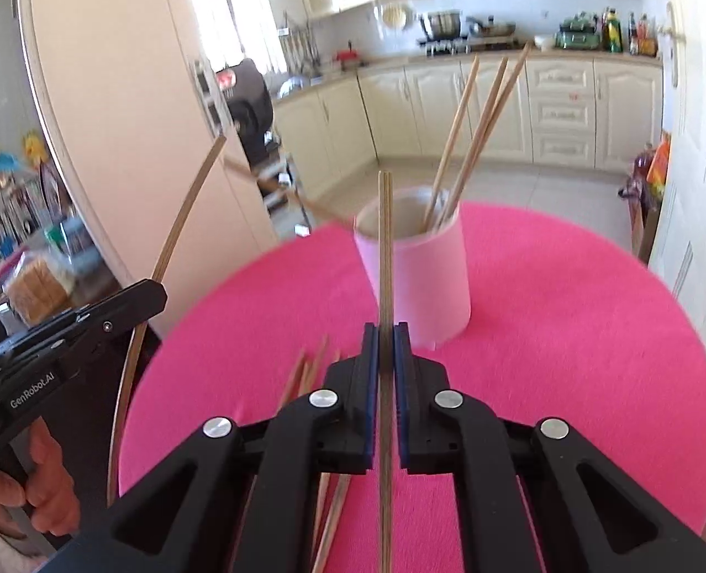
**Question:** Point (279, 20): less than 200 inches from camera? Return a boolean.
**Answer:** True

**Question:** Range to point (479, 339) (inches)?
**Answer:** 10.6 inches.

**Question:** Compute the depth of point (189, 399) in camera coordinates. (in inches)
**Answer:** 12.1 inches.

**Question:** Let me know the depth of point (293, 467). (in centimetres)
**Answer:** 6.1 centimetres.

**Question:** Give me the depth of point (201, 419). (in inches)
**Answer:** 11.2 inches.

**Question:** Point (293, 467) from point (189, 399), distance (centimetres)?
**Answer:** 30.2 centimetres.

